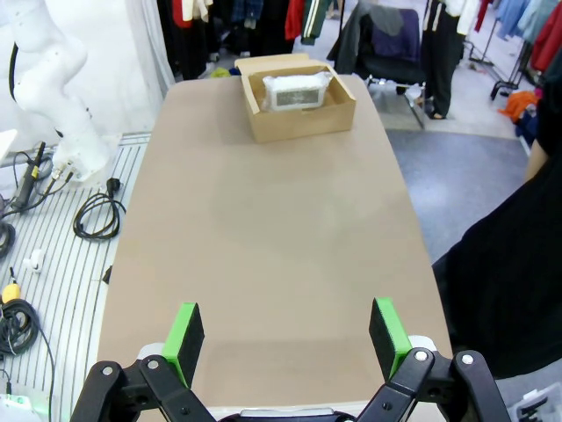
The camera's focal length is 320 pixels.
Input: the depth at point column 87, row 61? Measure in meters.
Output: 1.51 m
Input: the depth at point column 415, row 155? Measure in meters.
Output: 2.01 m
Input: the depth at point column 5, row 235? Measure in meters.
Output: 0.71 m
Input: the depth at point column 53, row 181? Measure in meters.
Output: 0.77 m
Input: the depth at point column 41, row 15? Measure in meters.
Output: 0.44 m
